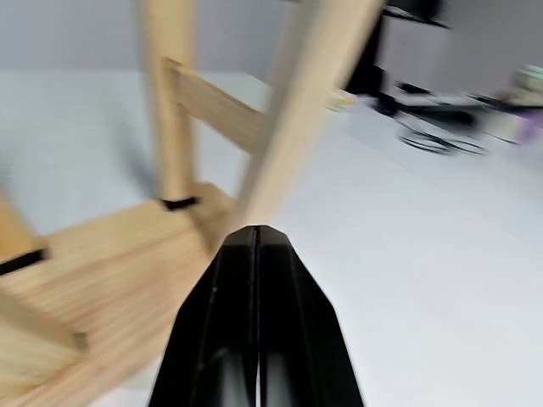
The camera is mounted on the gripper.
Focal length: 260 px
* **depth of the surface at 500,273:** 28.2 centimetres
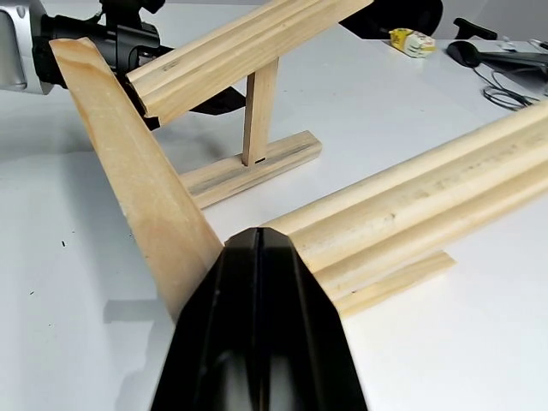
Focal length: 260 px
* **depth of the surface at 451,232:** 12.4 centimetres
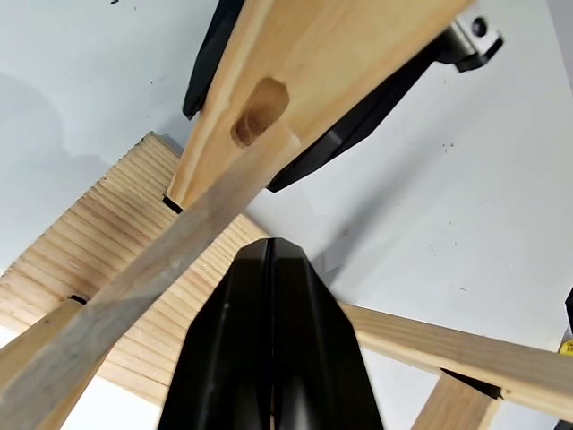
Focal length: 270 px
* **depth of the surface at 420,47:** 6.0 centimetres
